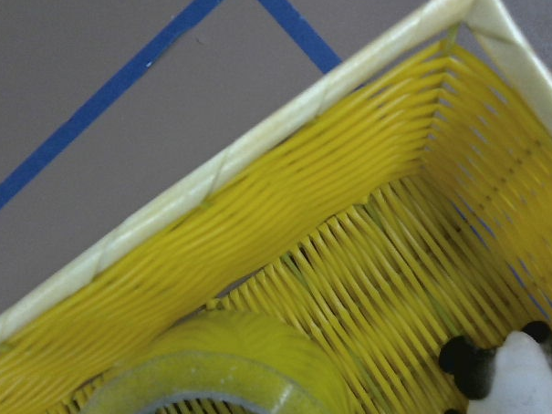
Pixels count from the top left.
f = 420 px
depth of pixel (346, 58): 195 millimetres
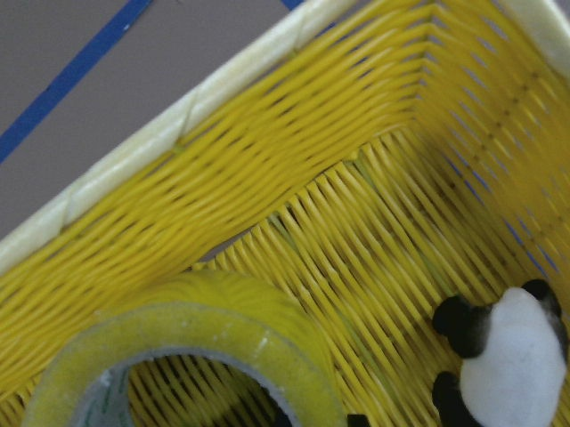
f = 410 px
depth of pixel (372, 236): 178 millimetres
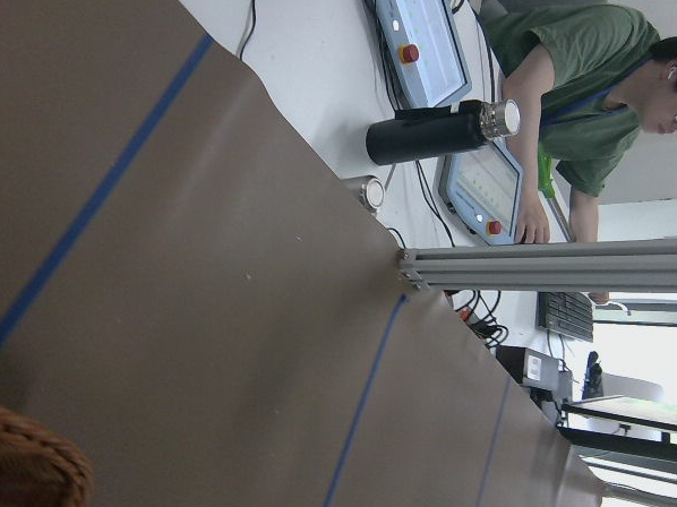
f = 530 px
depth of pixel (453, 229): 1004 millimetres
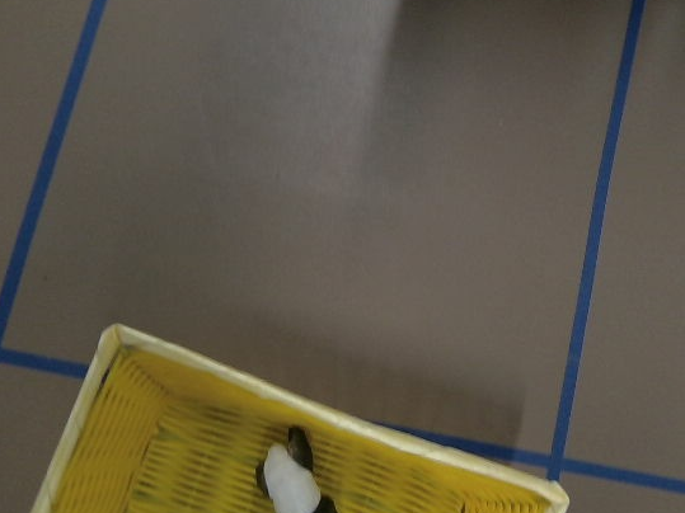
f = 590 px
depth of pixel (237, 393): 357 millimetres
